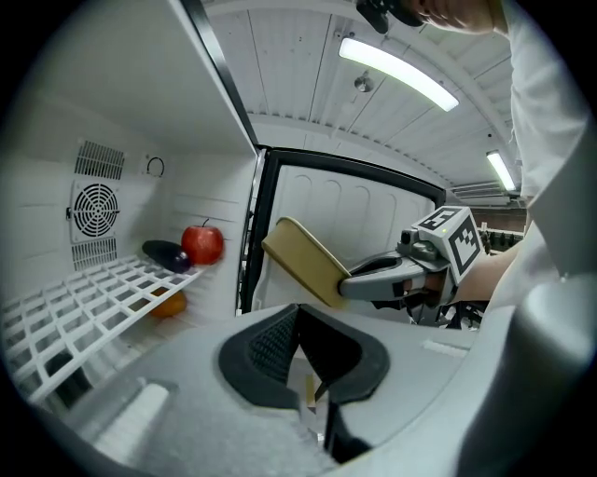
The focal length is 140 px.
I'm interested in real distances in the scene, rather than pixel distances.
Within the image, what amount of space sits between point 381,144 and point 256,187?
10.378 ft

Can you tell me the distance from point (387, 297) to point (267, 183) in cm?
27.5

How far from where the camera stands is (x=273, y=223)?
10.84 inches

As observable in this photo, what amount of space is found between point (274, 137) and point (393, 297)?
141.01 inches

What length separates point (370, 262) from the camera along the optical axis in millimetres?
197

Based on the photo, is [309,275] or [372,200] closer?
[309,275]

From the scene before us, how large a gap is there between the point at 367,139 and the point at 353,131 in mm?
344

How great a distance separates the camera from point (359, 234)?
265mm

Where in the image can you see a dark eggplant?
(169, 254)

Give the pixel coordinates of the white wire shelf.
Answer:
[85, 298]

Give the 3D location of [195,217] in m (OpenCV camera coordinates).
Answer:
(-0.226, -0.041, 0.270)

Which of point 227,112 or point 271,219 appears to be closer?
point 227,112

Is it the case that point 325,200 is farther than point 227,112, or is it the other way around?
point 325,200

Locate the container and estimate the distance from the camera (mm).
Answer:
[303, 262], 170 mm

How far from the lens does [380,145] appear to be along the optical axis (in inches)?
89.65

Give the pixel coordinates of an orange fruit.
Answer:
(167, 304)

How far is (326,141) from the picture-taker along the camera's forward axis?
103.42 inches

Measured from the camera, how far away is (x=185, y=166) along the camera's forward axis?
0.806ft

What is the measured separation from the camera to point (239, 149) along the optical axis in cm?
23.6

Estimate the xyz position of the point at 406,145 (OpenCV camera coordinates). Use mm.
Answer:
(2047, -1715, 1997)

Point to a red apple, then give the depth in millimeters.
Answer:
[203,244], 214 millimeters

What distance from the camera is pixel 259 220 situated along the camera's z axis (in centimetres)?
27.6
